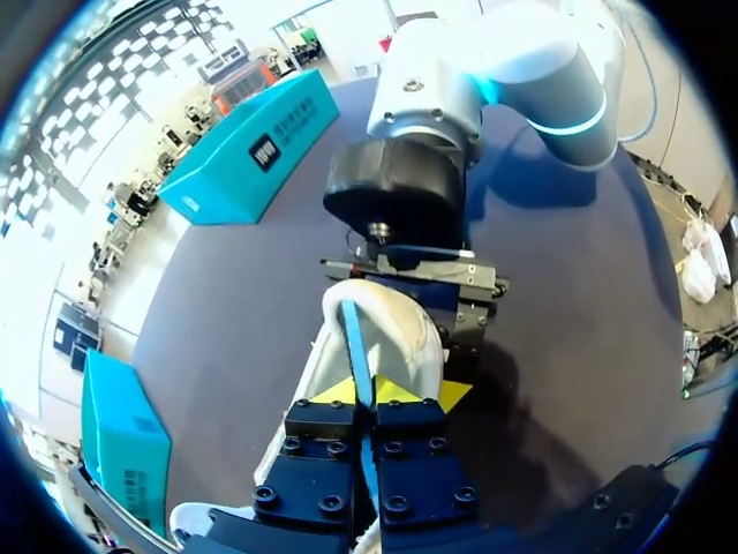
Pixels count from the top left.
If you measured from the camera, would the pale shoe near 398,330 or the surface at 311,194 be closer?
[1] the pale shoe near 398,330 [2] the surface at 311,194
1
distance camera the thin blue strip near 356,339
[1] 671mm [2] 191mm [3] 102mm [4] 358mm
3
Depth estimate for the surface at 529,446, please.
[1] 31mm [2] 63mm [3] 131mm [4] 269mm
3
How far does the camera sit from the surface at 177,302?
[1] 718mm [2] 372mm [3] 193mm [4] 1384mm
2
